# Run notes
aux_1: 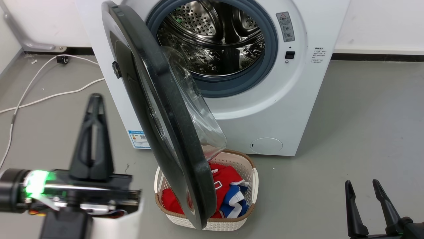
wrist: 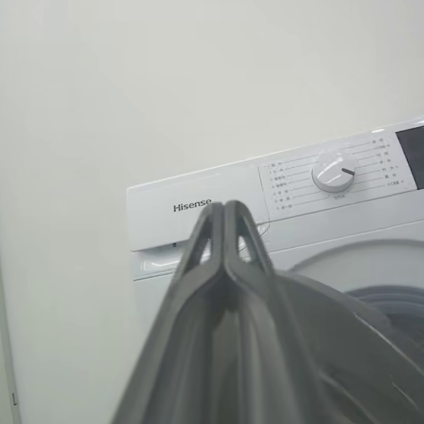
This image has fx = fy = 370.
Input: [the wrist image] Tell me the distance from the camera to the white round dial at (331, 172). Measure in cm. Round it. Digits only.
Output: 50
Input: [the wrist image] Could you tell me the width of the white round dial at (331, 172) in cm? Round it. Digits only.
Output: 5
